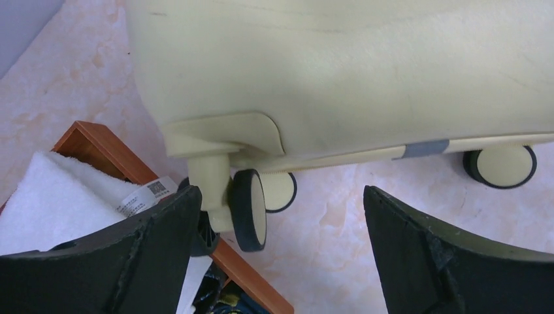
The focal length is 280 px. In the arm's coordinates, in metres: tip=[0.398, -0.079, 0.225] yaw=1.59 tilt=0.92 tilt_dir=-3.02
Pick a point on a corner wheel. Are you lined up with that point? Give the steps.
Corner wheel: at (251, 209)
Going straight down, the gripper lands at: (302, 179)
Error right in the picture ≈ -0.019 m
Error up in the picture ≈ -0.012 m
Picture right, in the arm's axes = (cos(yaw), sin(yaw)) = (cos(1.59), sin(1.59)) = (-0.019, 1.000)
Picture up, in the arm's axes = (-sin(yaw), cos(yaw)) = (-1.000, -0.019)
Move = error right · picture right + error up · picture up = -0.019 · (-0.019, 1.000) + (-0.012) · (-1.000, -0.019) = (0.012, -0.019) m
Goal = tip + move = (0.398, -0.079) + (0.012, -0.019) = (0.410, -0.098) m
Distance to move = √(0.012² + (-0.019)²) = 0.022 m
Lined up (within 0.02 m)? 0.022 ≥ 0.02, so no
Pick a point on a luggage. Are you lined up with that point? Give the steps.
Luggage: at (340, 65)
Going straight down, the gripper lands at: (302, 179)
Error right in the picture ≈ 0.029 m
Error up in the picture ≈ 0.059 m
Picture right, in the arm's axes = (cos(yaw), sin(yaw)) = (cos(1.59), sin(1.59)) = (-0.019, 1.000)
Picture up, in the arm's axes = (-sin(yaw), cos(yaw)) = (-1.000, -0.019)
Move = error right · picture right + error up · picture up = 0.029 · (-0.019, 1.000) + 0.059 · (-1.000, -0.019) = (-0.060, 0.028) m
Goal = tip + move = (0.398, -0.079) + (-0.060, 0.028) = (0.338, -0.051) m
Distance to move = √((-0.060)² + 0.028²) = 0.066 m
Lined up (within 0.02 m)? 0.066 ≥ 0.02, so no
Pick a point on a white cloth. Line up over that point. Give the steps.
White cloth: at (59, 190)
Going straight down, the gripper lands at: (302, 179)
Error right in the picture ≈ -0.241 m
Error up in the picture ≈ -0.009 m
Picture right, in the arm's axes = (cos(yaw), sin(yaw)) = (cos(1.59), sin(1.59)) = (-0.019, 1.000)
Picture up, in the arm's axes = (-sin(yaw), cos(yaw)) = (-1.000, -0.019)
Move = error right · picture right + error up · picture up = -0.241 · (-0.019, 1.000) + (-0.009) · (-1.000, -0.019) = (0.014, -0.241) m
Goal = tip + move = (0.398, -0.079) + (0.014, -0.241) = (0.412, -0.320) m
Distance to move = √(0.014² + (-0.241)²) = 0.241 m
Already lined up (within 0.02 m)? 0.241 ≥ 0.02, so no
